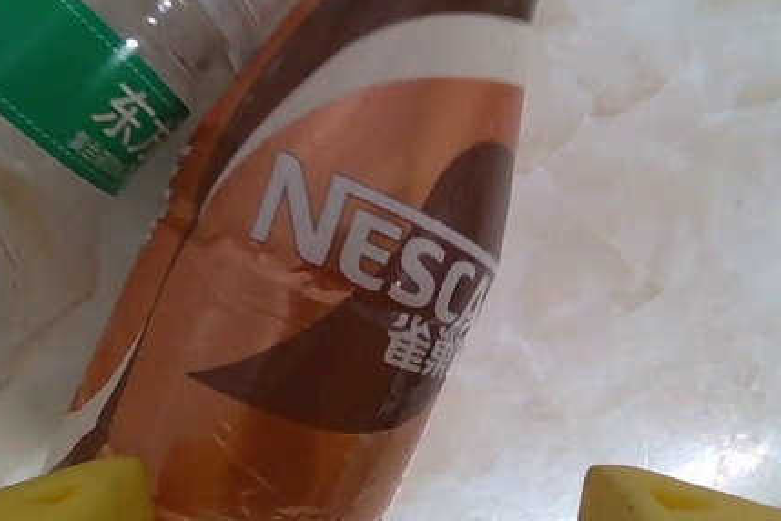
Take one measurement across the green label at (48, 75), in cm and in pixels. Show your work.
Actual span ≈ 1.8 cm
Opposite edges: (10, 120), (99, 17)
Span in pixels = √((99 - 10)² + (120 - 17)²) = 136 px
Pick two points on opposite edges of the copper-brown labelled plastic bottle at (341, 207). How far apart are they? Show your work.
Actual span ≈ 4.9 cm
Opposite edges: (194, 140), (493, 278)
Span in pixels = √((493 - 194)² + (278 - 140)²) = 329 px
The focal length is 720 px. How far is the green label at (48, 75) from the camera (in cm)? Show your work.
Depth = focal length · actual span / span in pixels = 720 · 1.8 / 136 = 9.5 cm
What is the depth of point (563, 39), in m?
0.162
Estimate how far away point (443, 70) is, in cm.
10.3
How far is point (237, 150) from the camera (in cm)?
10.1
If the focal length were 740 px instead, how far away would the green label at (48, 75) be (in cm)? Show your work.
Depth = focal length · actual span / span in pixels = 740 · 1.8 / 136 = 9.8 cm
